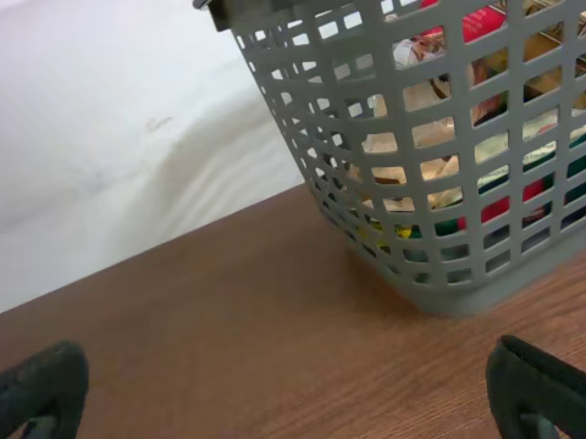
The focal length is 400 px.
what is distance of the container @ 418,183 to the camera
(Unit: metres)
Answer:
0.231 m
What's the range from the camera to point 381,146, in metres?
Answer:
0.234 m
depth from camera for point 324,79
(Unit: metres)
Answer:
0.220 m
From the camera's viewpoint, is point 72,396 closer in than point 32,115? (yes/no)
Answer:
Yes
